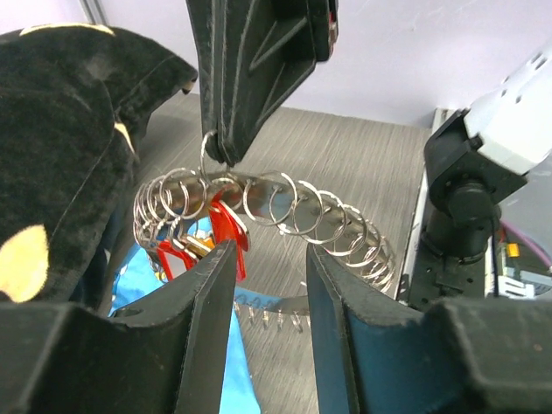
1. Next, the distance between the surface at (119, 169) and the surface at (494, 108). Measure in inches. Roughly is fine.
14 in
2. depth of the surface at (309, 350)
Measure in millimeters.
328 mm
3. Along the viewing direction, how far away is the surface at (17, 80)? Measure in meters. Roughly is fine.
0.34 m
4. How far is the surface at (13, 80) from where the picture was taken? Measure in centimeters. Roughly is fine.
34 cm
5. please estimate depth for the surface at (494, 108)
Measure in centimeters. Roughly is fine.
27 cm
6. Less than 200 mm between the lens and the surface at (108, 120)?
No
